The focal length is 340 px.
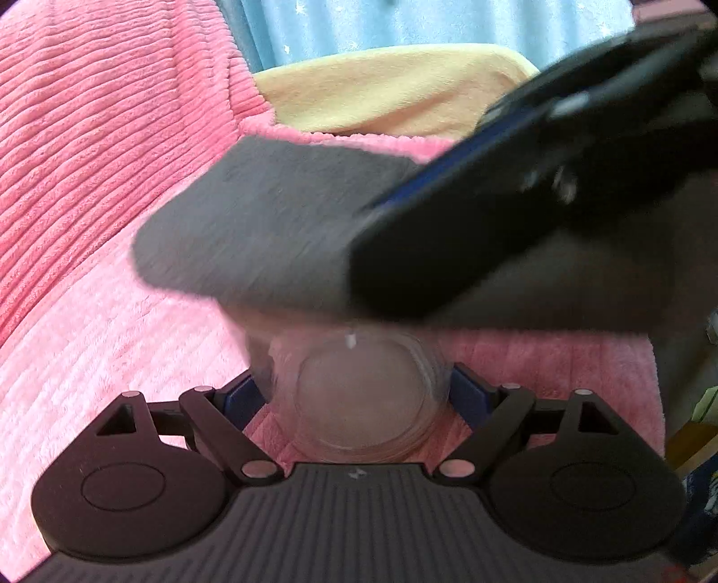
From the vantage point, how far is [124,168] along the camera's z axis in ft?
0.91

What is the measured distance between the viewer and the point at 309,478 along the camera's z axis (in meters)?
0.06

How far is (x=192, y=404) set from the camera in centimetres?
8.6

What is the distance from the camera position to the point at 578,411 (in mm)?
74

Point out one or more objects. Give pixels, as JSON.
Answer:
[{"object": "pink ribbed blanket", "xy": [90, 268]}, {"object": "blue curtain", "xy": [404, 22]}, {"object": "folded grey cloth", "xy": [269, 224]}, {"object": "yellow cushion", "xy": [382, 90]}, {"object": "clear round plastic container", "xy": [359, 395]}]

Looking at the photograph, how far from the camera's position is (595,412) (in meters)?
0.07

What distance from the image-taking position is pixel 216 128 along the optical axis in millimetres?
362

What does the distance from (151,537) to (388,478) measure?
0.05 m

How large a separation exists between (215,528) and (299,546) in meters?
0.01

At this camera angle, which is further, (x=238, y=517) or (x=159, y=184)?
(x=159, y=184)

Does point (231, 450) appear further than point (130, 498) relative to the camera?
Yes

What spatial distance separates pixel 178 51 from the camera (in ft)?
0.94

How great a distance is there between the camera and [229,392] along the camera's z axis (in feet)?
0.35

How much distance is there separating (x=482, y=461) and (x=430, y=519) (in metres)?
0.02

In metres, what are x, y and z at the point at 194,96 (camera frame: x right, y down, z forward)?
(-0.212, -0.251, 0.326)

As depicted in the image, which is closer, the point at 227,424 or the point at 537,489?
the point at 537,489

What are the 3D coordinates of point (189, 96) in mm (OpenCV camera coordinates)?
(-217, -249, 321)

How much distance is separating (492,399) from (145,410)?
0.11 meters
